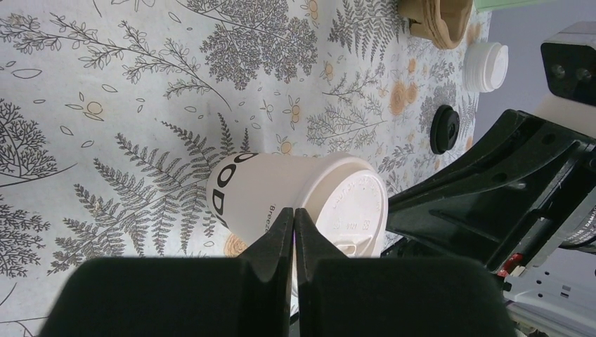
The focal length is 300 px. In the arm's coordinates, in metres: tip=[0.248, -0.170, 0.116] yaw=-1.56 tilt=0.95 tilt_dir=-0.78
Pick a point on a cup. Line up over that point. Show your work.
Cup: pixel (259, 182)
Where the gripper would land: (191, 169)
Gap right in the image ≈ 0.013 m
Gap up in the image ≈ 0.001 m
Image right, in the arm's axes = (cos(yaw), sin(yaw)) = (cos(-1.56), sin(-1.56)) = (0.011, -1.000)
Image up, in the arm's axes = (-sin(yaw), cos(yaw)) = (1.000, 0.011)
Move = gap right × image right + gap up × image up = 0.013 × (0.011, -1.000) + 0.001 × (1.000, 0.011) = (0.001, -0.013) m
Goal = tip + move = (0.248, -0.170) + (0.001, -0.013) = (0.249, -0.183) m
Distance to move = √(0.001² + (-0.013)²) = 0.013 m
Already lined up (within 0.02 m)? 0.013 < 0.02, so yes
